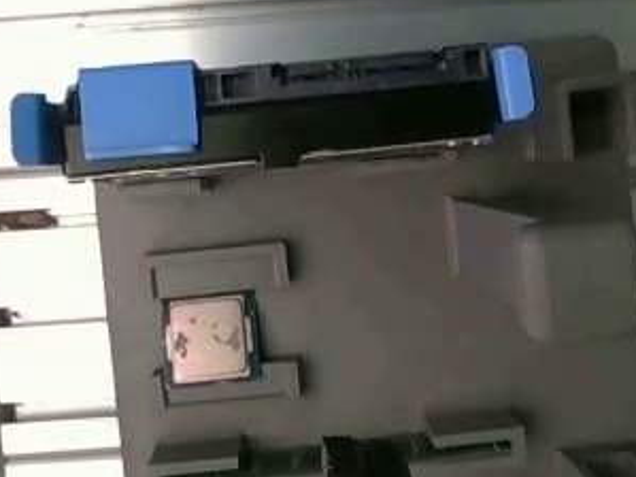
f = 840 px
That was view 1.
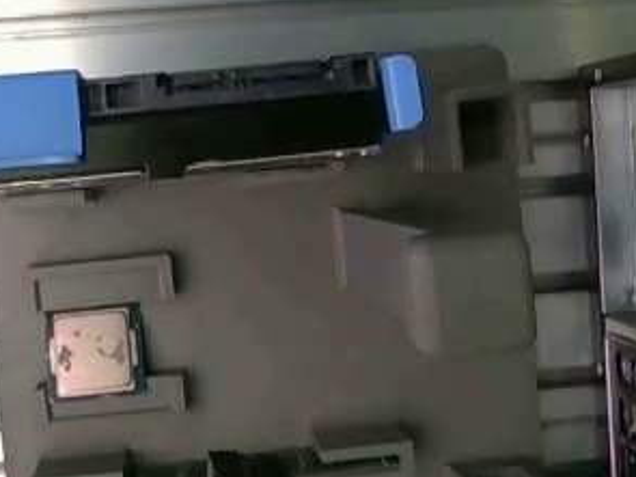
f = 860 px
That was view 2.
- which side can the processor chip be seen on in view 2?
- left
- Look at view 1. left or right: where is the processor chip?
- left
